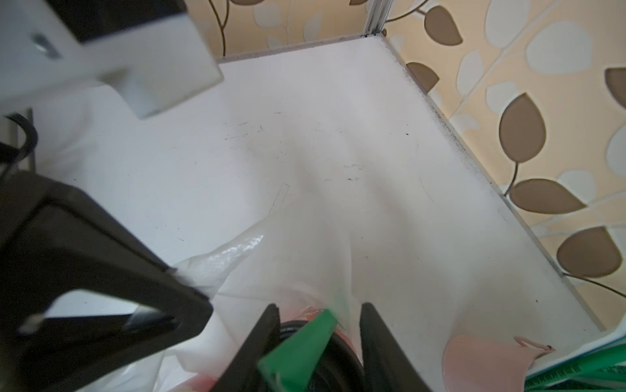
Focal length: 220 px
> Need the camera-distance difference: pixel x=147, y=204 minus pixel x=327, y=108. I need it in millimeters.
Roughly -130 millimetres
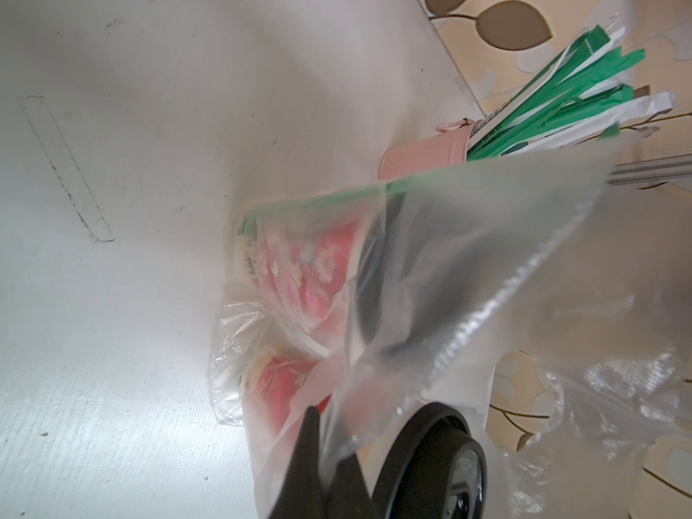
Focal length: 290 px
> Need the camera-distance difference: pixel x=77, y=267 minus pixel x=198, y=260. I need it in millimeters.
Roughly -53 millimetres
